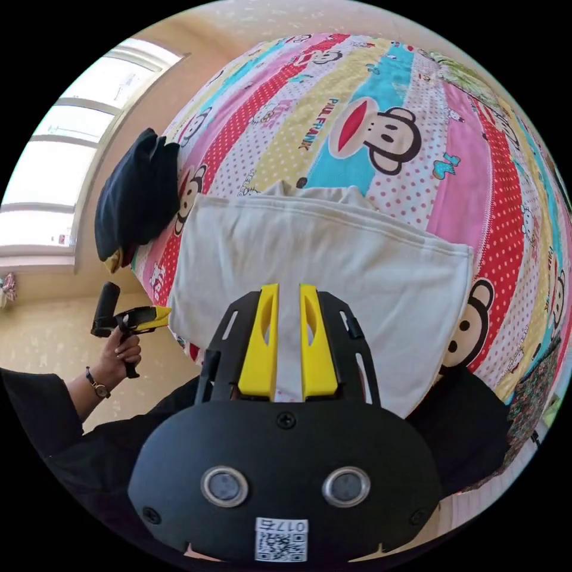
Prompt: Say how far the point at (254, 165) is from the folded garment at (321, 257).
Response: 26.1 cm

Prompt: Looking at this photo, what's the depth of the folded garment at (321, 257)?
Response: 22.5 cm

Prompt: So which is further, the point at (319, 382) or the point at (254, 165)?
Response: the point at (254, 165)

